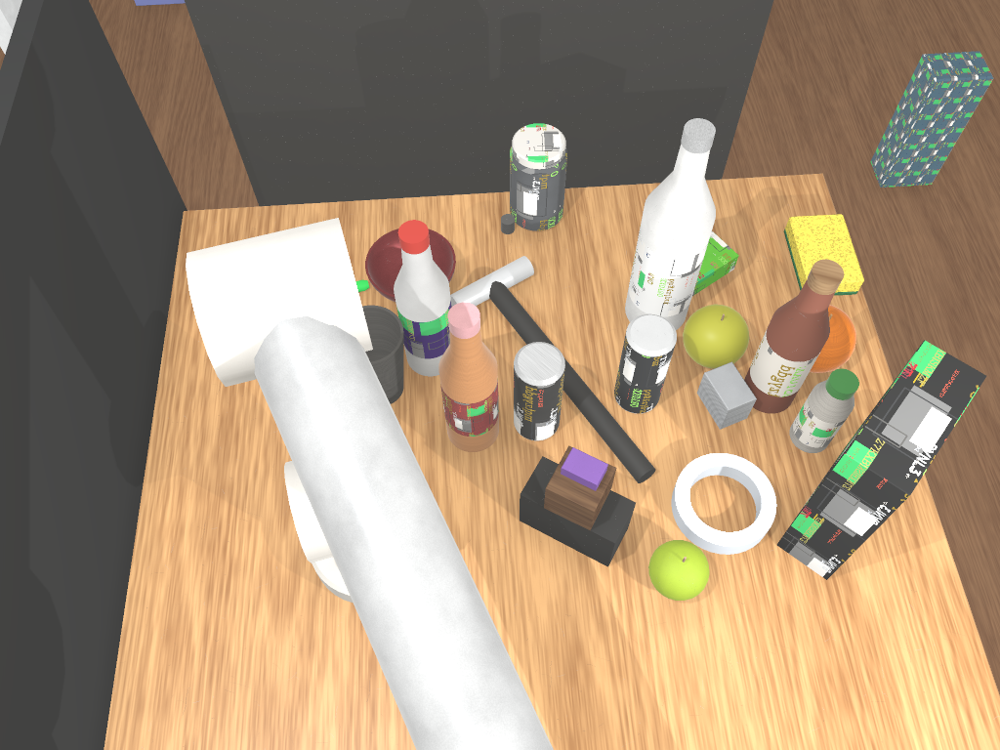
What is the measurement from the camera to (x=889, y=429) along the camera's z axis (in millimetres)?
767

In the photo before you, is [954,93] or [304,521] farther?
[954,93]

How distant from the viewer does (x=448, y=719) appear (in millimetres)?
507

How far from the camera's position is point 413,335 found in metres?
0.990

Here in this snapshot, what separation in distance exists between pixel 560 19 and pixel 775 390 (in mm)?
740

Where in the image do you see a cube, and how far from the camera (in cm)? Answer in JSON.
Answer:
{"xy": [576, 496], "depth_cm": 84.8}

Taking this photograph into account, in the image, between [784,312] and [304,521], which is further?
[784,312]

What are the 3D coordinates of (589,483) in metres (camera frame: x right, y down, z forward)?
(0.085, 0.103, 0.844)

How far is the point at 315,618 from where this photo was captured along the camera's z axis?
917mm

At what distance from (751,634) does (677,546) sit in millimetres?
119

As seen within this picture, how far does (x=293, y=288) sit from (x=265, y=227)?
0.647 metres

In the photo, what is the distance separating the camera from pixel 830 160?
250.7 cm

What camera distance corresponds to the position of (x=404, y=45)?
4.668 ft

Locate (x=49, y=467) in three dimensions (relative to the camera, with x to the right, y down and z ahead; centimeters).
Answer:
(-39.7, 8.1, 78.3)

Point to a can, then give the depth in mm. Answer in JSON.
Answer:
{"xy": [645, 362], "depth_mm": 933}

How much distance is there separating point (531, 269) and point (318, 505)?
2.027 ft

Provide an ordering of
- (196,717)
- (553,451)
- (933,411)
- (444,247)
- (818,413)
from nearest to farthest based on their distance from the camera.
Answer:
(933,411), (196,717), (818,413), (553,451), (444,247)

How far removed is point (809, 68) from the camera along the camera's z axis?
2.699 metres

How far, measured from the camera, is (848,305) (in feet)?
3.635
